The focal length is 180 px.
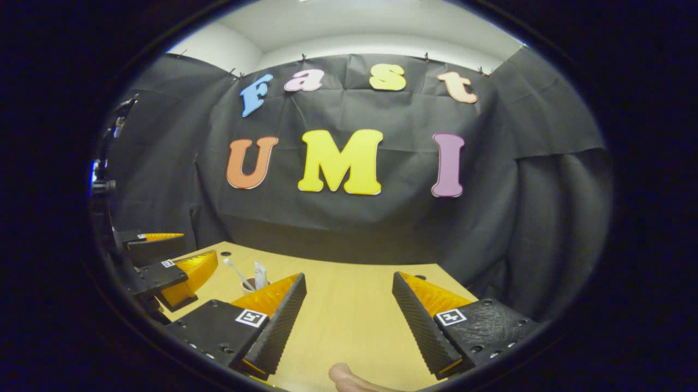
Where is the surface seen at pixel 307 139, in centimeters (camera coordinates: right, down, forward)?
(-20.0, -32.0, 73.8)

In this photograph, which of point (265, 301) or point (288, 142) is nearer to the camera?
point (265, 301)

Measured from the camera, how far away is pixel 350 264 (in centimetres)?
73.4

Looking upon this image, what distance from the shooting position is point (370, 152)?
0.701m

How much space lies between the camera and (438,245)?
2.268 feet

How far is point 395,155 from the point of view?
68.6 centimetres

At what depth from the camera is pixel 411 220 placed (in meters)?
0.686

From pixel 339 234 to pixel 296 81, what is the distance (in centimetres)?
97.9

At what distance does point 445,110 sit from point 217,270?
4.210 ft

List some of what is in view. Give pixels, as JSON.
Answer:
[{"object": "cup", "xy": [251, 283]}]

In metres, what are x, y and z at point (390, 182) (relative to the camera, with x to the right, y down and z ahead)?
(0.162, -0.084, 0.690)

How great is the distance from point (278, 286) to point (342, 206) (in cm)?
60.7

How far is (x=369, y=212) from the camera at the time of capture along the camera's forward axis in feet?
2.300

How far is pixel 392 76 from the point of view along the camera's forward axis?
711mm

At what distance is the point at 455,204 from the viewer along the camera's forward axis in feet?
2.143

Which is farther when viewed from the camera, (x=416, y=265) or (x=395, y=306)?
(x=416, y=265)

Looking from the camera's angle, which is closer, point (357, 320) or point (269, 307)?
point (269, 307)

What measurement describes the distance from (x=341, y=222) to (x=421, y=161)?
0.441 m
